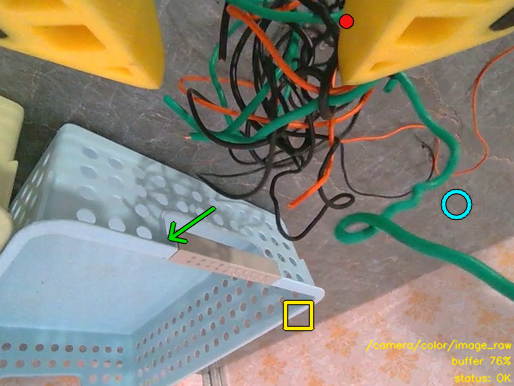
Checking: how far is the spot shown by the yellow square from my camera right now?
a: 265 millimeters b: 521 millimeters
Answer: b: 521 millimeters
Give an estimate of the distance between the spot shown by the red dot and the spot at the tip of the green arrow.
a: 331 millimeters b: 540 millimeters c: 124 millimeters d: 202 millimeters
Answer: c: 124 millimeters
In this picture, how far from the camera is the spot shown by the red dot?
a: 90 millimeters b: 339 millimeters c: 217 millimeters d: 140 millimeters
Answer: a: 90 millimeters
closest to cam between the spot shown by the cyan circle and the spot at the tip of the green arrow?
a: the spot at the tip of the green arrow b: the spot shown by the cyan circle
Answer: a: the spot at the tip of the green arrow
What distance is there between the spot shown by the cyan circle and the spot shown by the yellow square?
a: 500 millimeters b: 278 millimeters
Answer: b: 278 millimeters
